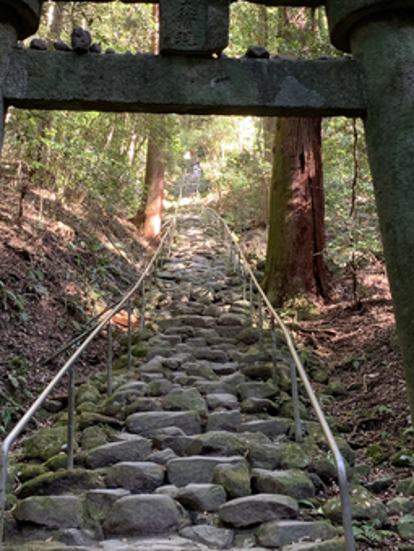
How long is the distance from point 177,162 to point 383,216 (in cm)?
2182

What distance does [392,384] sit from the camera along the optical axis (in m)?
6.89

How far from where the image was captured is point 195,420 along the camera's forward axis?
221 inches

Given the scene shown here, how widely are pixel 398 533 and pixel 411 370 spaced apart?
2.01 m

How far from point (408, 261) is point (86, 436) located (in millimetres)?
3360

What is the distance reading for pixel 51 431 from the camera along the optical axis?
5.50 metres

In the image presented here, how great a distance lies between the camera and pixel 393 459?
18.1 feet

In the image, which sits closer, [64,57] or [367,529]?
[64,57]

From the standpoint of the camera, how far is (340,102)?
317cm

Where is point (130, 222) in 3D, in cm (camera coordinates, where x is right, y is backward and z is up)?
(-219, -1792, 152)

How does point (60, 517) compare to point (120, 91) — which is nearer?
point (120, 91)

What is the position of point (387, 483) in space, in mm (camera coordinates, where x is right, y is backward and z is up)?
(1391, -5152, -1602)

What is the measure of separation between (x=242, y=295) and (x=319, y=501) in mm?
6288

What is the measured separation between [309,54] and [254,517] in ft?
22.8

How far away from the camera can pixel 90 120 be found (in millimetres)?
12273

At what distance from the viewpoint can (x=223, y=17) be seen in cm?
321

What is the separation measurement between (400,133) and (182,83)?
1.10 meters

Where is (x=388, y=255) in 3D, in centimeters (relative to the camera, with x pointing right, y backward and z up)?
(86, -303, 10)

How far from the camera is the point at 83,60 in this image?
121 inches

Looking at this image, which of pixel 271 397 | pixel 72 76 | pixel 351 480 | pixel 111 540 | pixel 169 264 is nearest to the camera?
pixel 72 76

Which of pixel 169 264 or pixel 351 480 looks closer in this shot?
pixel 351 480

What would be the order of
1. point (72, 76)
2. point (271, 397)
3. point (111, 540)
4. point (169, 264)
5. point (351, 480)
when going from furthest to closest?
1. point (169, 264)
2. point (271, 397)
3. point (351, 480)
4. point (111, 540)
5. point (72, 76)

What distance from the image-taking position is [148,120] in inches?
603
